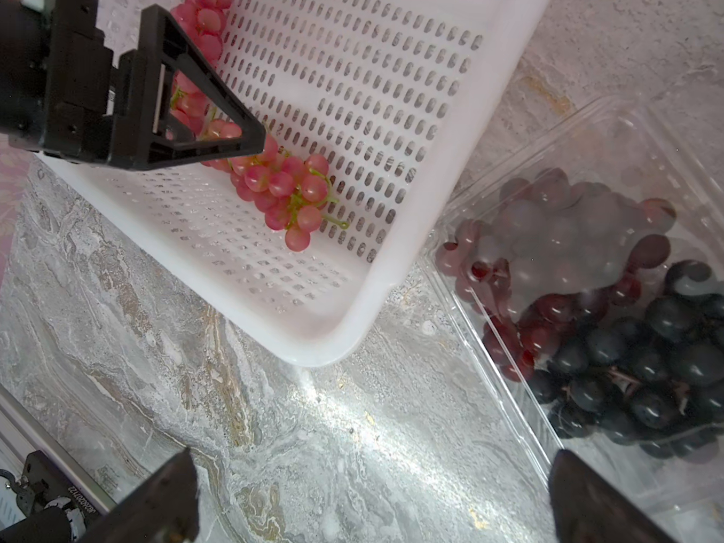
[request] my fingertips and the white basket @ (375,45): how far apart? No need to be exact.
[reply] 28 centimetres.
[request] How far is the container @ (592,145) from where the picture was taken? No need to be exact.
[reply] Somewhere near 23 centimetres.
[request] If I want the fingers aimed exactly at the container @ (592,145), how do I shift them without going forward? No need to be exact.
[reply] Just 14 centimetres to the right and 5 centimetres up.
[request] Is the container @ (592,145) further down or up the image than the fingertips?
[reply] The container @ (592,145) is further up in the image.
